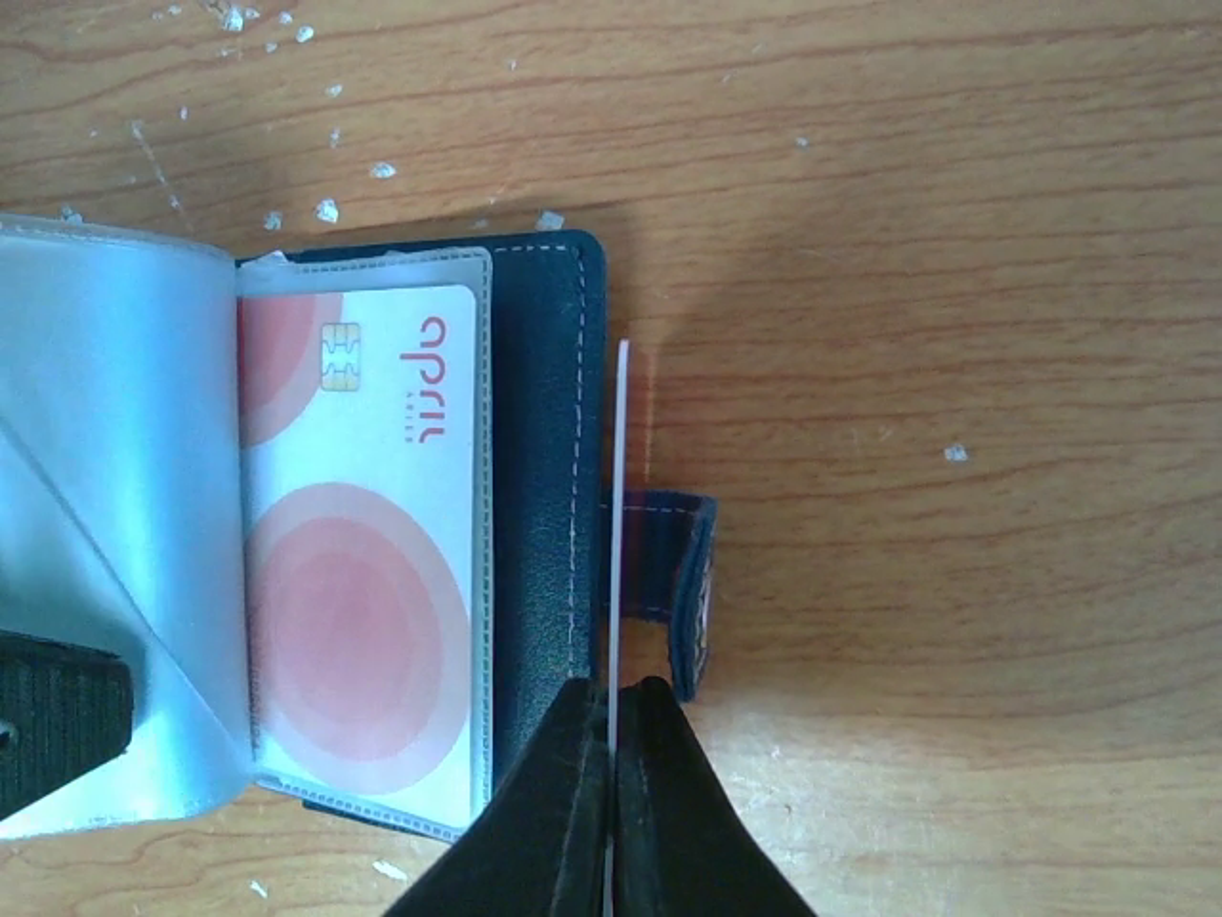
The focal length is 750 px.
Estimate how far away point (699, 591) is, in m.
0.117
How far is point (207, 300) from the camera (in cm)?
12.3
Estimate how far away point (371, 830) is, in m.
0.145
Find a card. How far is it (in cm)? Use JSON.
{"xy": [358, 381], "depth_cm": 12.2}
